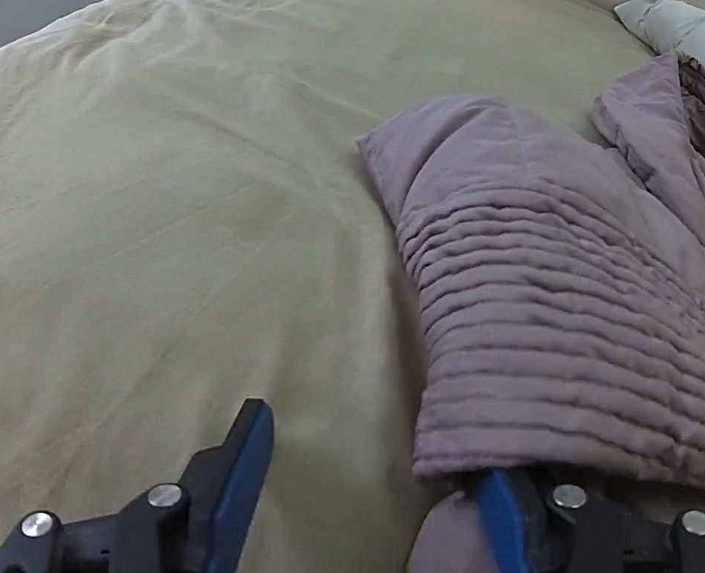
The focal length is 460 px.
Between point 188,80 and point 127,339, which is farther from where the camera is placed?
point 188,80

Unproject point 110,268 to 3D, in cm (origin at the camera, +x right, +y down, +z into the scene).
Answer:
(-8.8, -0.6, 15.1)

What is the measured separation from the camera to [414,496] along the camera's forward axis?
0.12 m

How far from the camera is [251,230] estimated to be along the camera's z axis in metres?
0.18

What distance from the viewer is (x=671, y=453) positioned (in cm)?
8.5

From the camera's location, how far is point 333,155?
22.5 centimetres

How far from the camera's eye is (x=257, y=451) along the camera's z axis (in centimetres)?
10.0

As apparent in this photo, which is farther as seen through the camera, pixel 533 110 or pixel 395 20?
pixel 395 20

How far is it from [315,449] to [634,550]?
9.0 centimetres

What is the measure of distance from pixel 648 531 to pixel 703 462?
41 millimetres

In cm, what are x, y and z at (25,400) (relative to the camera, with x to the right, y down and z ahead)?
(-10.1, 3.5, 11.2)

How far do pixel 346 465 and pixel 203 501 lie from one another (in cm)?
5.7

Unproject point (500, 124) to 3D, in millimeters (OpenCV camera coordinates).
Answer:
(57, -63, 163)

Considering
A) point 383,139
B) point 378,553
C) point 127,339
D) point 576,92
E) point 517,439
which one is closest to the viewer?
point 517,439

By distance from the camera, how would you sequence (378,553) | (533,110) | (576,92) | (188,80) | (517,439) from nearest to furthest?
1. (517,439)
2. (378,553)
3. (188,80)
4. (533,110)
5. (576,92)

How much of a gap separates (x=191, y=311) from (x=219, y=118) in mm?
129

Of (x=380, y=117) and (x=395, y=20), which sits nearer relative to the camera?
(x=380, y=117)

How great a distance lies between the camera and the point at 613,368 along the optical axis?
92mm

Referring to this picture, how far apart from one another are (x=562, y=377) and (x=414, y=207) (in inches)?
3.31

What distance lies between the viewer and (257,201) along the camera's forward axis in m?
0.19

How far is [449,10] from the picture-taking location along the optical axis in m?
0.54

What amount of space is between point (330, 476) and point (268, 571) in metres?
0.03

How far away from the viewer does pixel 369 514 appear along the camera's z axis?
4.62 inches
